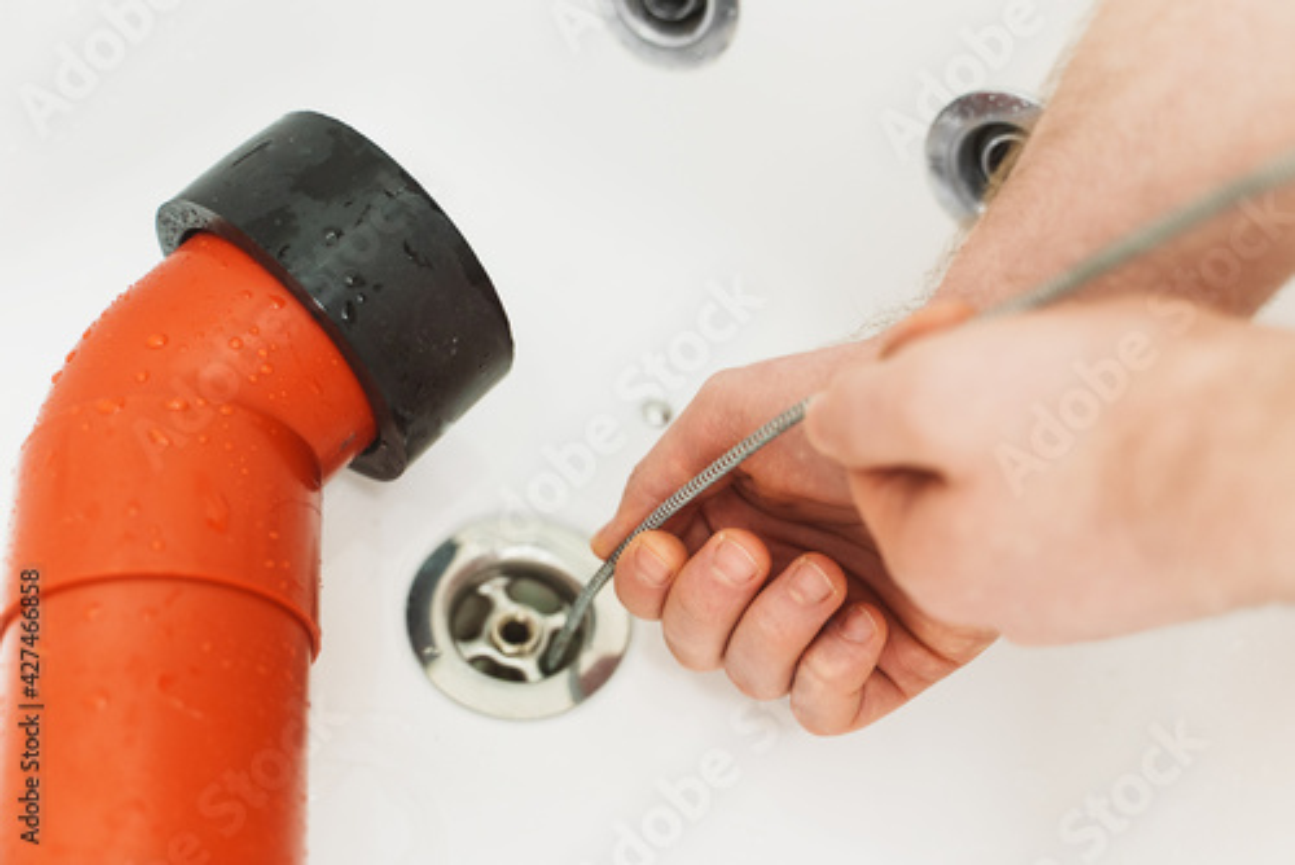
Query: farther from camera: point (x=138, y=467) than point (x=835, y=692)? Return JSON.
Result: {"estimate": false}
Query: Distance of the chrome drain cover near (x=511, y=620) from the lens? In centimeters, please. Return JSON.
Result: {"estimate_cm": 78}
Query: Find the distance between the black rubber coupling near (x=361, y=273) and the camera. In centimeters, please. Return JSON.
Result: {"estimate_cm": 66}
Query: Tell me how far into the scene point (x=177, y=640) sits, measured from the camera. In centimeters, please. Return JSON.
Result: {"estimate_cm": 58}
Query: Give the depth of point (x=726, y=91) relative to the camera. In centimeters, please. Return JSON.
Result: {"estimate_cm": 83}
